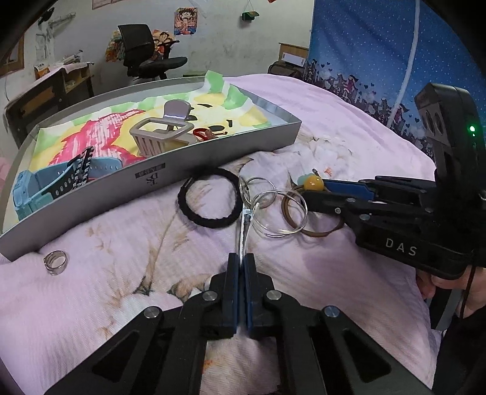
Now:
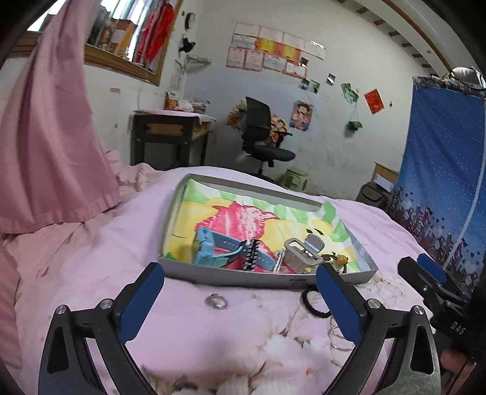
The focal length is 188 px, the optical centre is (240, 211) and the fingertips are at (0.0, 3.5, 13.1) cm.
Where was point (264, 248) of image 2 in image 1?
[116, 152]
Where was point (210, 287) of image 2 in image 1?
[49, 244]
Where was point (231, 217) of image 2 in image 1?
[80, 139]
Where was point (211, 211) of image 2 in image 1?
[59, 147]
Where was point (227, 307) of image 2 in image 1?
[65, 266]
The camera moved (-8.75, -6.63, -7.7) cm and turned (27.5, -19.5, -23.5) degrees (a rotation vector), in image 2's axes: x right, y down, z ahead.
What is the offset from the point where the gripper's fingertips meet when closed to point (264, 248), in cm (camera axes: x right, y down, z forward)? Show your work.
Match in image 1: (116, 152)
Lens distortion: too large to triangulate
Depth: about 28.9 cm
Right of the camera: about 3.8 cm
Down from the camera: about 5.8 cm
From the fingertips = (right, down, depth) - fingertips = (3.8, 5.8, 28.9) - (0.0, 3.5, 13.1) = (3.8, 2.3, 15.8) cm
Between the fingers? no
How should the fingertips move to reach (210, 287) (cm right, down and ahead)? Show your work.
Match in image 1: (49, 244)
Lens distortion: too large to triangulate
Depth: about 19.8 cm
Right of the camera: about -3.4 cm
Down from the camera: about 8.5 cm
From the fingertips = (right, down, depth) - fingertips = (-3.4, 8.5, 19.8) - (0.0, 3.5, 13.1) = (-3.4, 5.0, 6.7) cm
Between the fingers? no
